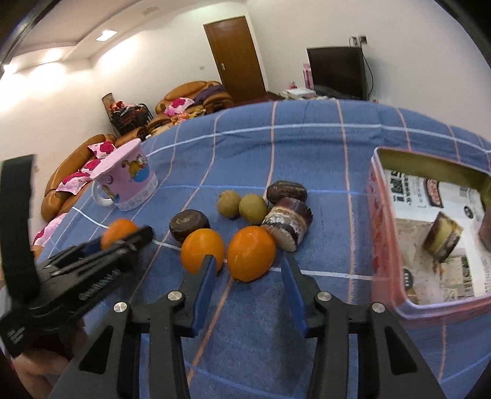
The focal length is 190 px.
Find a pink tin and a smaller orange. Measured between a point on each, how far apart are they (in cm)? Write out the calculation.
Pink tin: at (383, 245), depth ≈ 9.8 cm
Smaller orange: at (251, 253), depth ≈ 12.4 cm
Offset across the image ≈ 8.6 cm
Depth offset = 12.4 - 9.8 = 2.6 cm
Total distance = sqrt(offset across the image^2 + depth offset^2) = sqrt(8.6^2 + 2.6^2) = 9.0 cm
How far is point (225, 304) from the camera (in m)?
0.13
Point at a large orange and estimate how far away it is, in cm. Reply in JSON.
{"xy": [117, 231], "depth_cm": 14.4}
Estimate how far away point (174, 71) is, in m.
2.94
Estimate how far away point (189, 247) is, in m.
0.14
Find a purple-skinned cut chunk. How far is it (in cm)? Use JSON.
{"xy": [288, 225], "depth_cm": 13.1}
